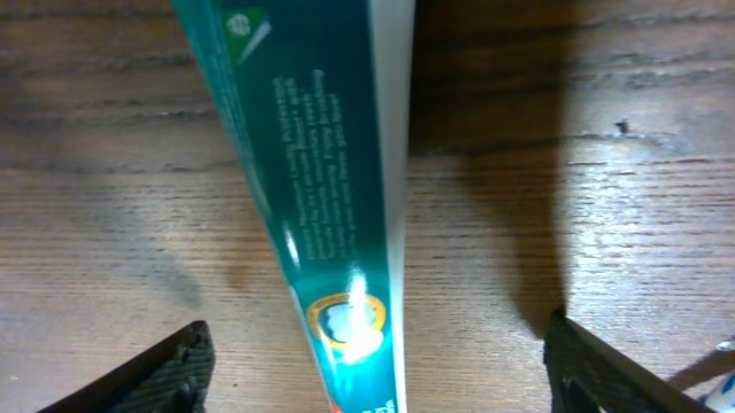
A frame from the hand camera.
the spot at x=128, y=347 vs the spot at x=260, y=297 farther ... spot at x=128, y=347
range offset the spot at x=570, y=275 behind the spot at x=476, y=71 (cm) ... 2.6
the spot at x=534, y=139/the spot at x=145, y=251 closer to camera ... spot at x=534, y=139
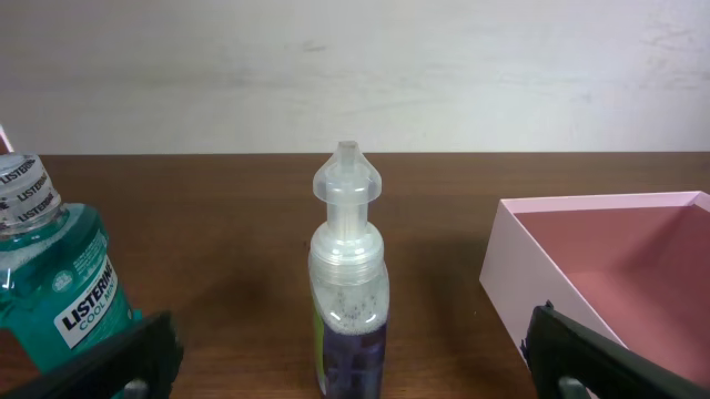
the spot at x=540, y=144 vs the spot at x=357, y=286 farther ... spot at x=540, y=144
range offset the spot at x=214, y=43 behind the spot at x=469, y=221 (cm) ... 8.7
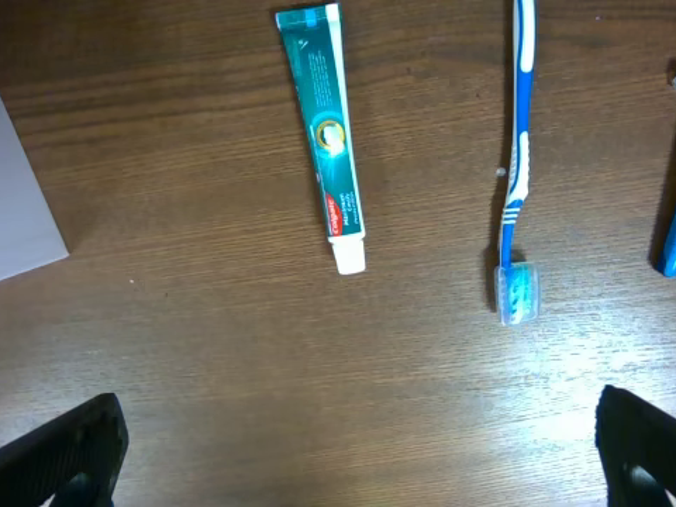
the spot at x=654, y=188 vs the spot at x=635, y=485 farther ... spot at x=654, y=188
